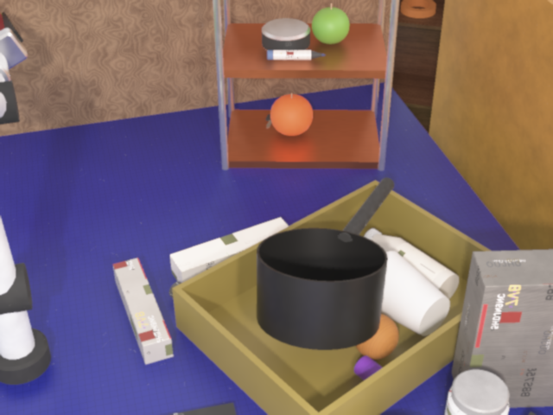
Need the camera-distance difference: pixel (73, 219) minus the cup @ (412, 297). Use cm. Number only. 27
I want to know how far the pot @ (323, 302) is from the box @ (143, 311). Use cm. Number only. 30
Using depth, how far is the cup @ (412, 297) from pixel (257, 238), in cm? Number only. 28
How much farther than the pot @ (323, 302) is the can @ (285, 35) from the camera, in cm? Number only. 42
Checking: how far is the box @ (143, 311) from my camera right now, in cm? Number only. 117
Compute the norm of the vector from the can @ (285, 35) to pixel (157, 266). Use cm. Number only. 46
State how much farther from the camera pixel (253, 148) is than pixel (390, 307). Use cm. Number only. 40
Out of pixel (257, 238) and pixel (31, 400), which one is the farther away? pixel (257, 238)
